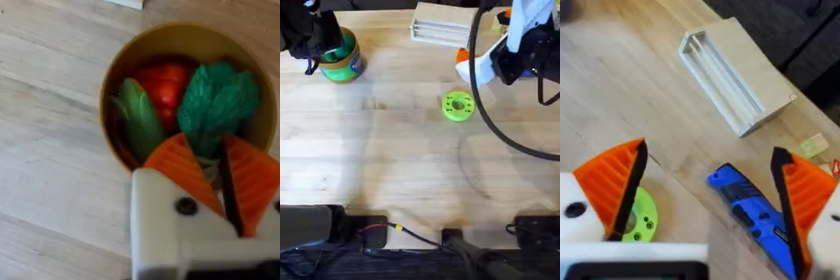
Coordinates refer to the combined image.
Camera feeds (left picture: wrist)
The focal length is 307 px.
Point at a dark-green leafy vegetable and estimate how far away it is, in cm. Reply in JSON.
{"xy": [222, 103], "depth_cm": 24.0}
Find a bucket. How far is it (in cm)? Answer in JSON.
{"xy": [108, 90], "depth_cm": 24.8}
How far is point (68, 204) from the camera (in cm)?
32.3
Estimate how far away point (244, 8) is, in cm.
35.4
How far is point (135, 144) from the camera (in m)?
0.260
